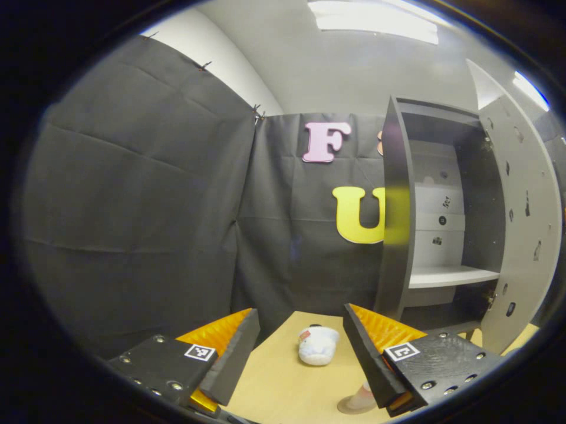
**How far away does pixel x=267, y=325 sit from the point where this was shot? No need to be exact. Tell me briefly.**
Depth: 99 cm.

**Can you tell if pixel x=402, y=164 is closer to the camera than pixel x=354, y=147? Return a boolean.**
True

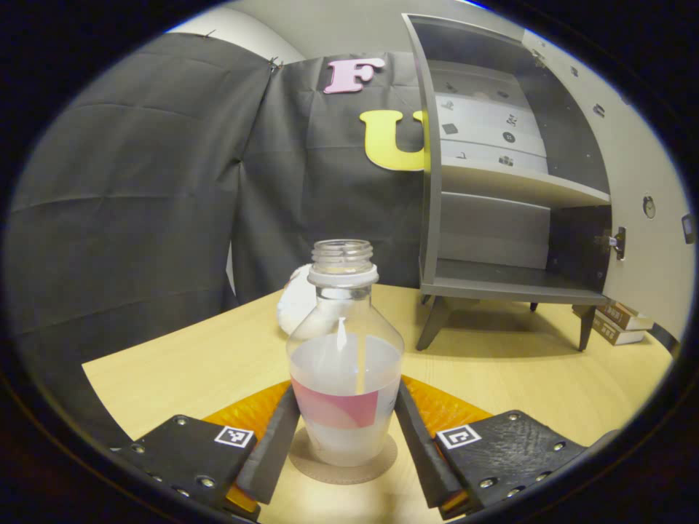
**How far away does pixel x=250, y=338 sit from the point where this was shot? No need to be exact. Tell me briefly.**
Depth: 42 cm.

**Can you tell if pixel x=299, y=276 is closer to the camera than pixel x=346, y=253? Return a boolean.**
False

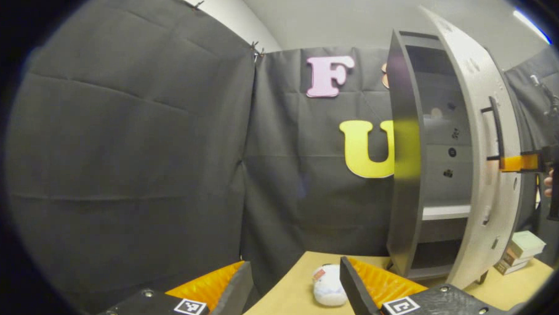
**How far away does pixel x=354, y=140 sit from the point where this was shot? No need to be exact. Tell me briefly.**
Depth: 99 cm.

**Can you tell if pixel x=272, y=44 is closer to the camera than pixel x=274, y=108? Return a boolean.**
False

